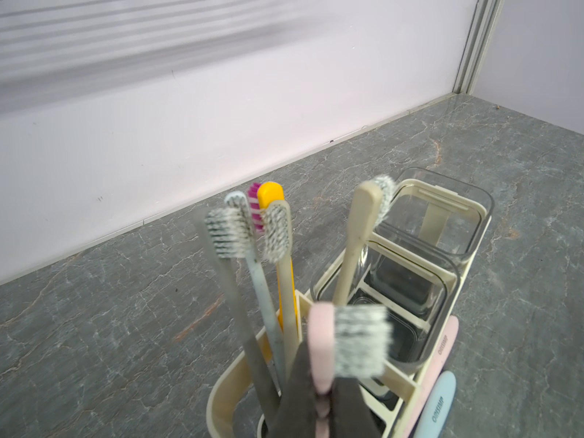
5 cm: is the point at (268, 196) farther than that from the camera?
yes
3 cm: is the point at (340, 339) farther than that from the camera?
yes
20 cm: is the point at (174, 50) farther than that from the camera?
yes
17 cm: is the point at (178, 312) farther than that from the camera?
yes
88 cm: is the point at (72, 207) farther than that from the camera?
no
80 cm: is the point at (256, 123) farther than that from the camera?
no
